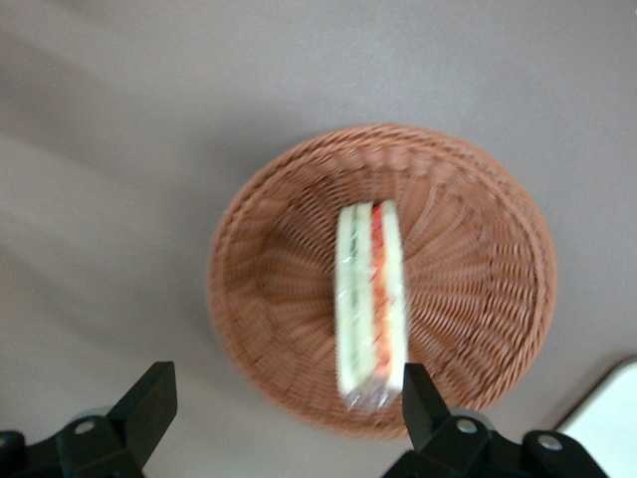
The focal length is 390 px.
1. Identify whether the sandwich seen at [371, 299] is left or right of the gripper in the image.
Right.
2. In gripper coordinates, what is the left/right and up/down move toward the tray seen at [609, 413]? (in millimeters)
Right: 318 millimeters; down: 165 millimeters.
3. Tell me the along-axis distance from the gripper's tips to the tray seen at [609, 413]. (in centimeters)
About 21.7 centimeters.
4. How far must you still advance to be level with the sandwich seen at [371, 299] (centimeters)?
About 12.4 centimeters.
